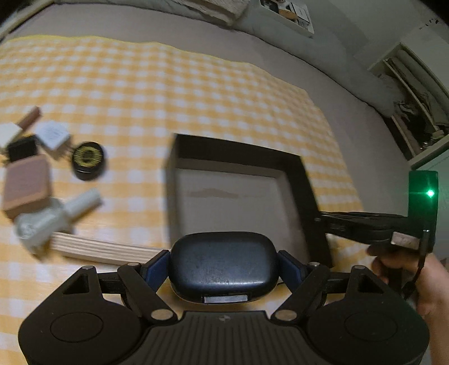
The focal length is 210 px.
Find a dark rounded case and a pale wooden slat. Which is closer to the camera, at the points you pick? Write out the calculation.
Dark rounded case: pixel (223, 268), depth ≈ 11.7 cm
Pale wooden slat: pixel (106, 250), depth ≈ 17.0 cm
Depths: 11.7 < 17.0
Closer to the camera: dark rounded case
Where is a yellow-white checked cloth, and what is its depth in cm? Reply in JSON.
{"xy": [168, 93], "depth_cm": 33.7}
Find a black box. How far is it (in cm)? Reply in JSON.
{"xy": [304, 191], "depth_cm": 28.7}
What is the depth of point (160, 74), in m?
0.346
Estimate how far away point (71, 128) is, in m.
0.226
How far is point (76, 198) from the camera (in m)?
0.187
